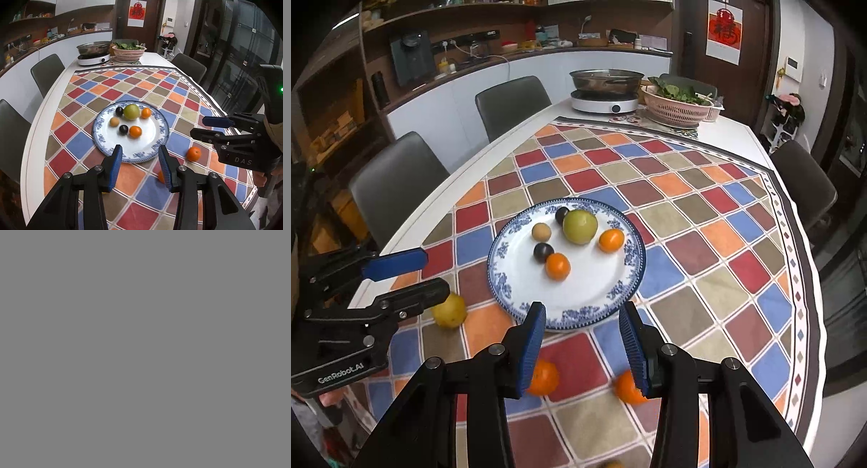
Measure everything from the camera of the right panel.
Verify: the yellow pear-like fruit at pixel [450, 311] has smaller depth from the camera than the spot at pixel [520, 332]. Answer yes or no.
no
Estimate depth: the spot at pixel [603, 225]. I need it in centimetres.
33 centimetres
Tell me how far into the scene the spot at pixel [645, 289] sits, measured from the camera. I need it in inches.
11 inches
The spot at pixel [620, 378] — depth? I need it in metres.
0.19 metres
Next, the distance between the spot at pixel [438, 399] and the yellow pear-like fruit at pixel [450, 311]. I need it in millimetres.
204 millimetres
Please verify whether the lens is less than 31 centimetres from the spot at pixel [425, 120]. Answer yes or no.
no
